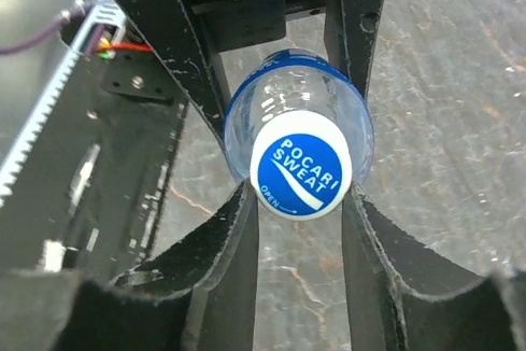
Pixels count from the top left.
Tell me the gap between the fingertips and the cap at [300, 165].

From the end effector fingertips to the cap at [300, 165] it is 0.018 m.

